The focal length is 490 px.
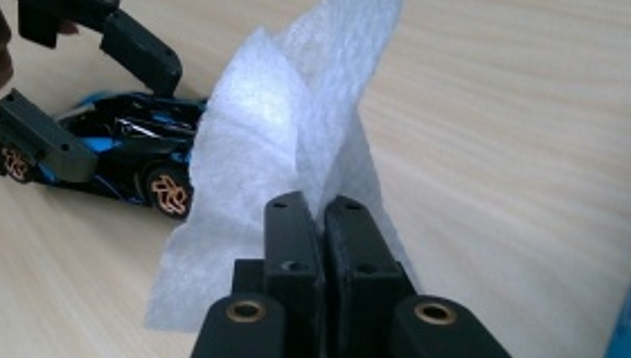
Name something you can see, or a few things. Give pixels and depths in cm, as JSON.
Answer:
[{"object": "toy car", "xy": [118, 156], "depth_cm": 20.5}, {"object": "wipe", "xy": [282, 151], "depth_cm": 13.5}]

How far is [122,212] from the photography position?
223 millimetres

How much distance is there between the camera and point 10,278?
0.684 ft

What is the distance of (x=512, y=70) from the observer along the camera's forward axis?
0.778 ft

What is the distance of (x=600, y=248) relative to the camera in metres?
0.171

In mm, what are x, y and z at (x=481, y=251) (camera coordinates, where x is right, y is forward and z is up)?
(57, 178, -26)

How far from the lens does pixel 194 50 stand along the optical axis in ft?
1.004

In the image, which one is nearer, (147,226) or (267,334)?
(267,334)

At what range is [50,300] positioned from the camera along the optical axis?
0.644 feet

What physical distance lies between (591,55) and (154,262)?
0.213 metres

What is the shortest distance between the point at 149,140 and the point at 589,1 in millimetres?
225

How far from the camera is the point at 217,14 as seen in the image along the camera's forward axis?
13.03 inches

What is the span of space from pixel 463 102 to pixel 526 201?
60 millimetres

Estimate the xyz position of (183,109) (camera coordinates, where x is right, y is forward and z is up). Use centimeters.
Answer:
(-6.1, 22.1, 3.2)

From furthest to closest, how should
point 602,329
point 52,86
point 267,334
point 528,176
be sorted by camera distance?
point 52,86 > point 528,176 > point 602,329 > point 267,334

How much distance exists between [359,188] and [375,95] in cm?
12.6

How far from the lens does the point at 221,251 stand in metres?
0.132
